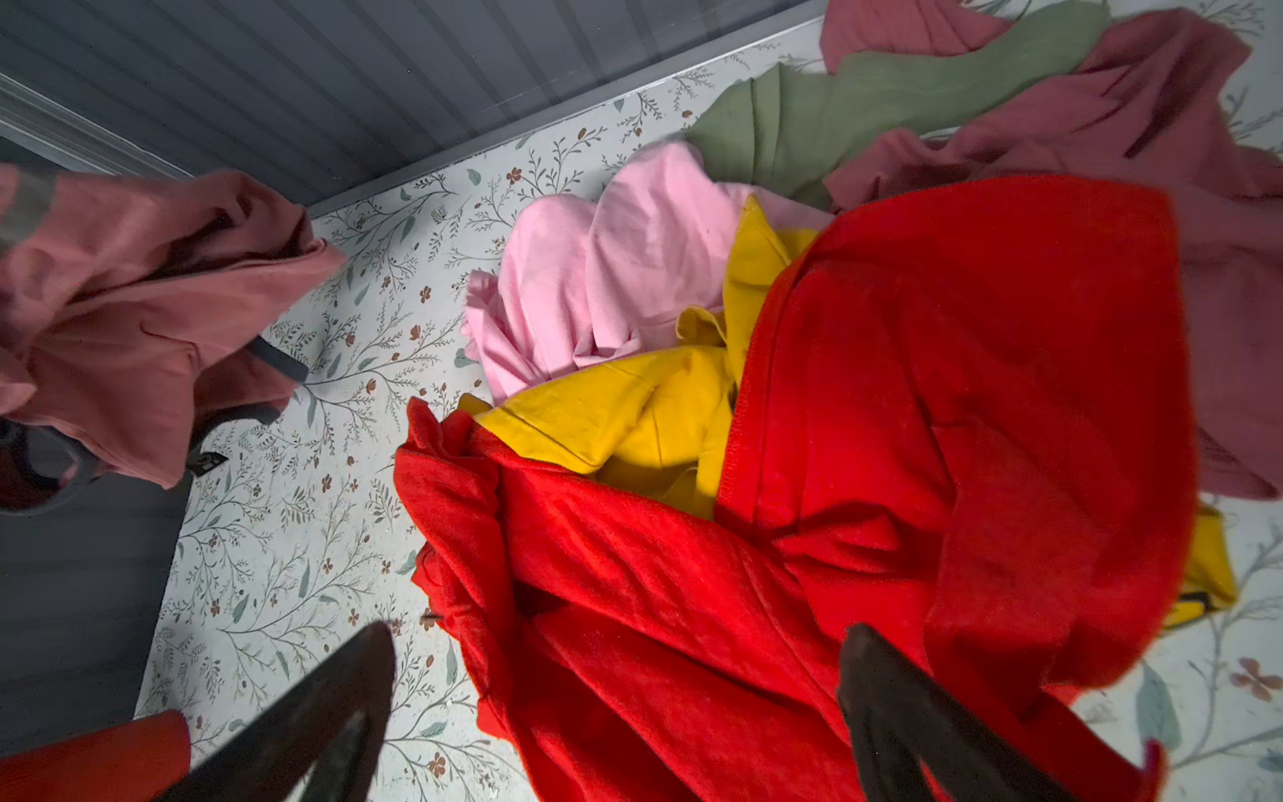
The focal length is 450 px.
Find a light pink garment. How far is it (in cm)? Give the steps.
Position in the image: (608, 265)
Opposite edges: (469, 336), (772, 193)
Size in pixels = √((772 - 469)² + (336 - 193)²) = 335 px
Real size ≈ 22.2 cm
Distance from the camera = focal length · real size / size in pixels = 450 · 22.2 / 335 = 29.8 cm
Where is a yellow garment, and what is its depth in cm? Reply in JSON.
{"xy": [630, 422], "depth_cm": 24.0}
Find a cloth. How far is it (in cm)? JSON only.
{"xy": [964, 508], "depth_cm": 14.2}
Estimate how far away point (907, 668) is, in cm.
7.9
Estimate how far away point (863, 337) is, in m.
0.182
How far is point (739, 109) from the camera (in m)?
0.313
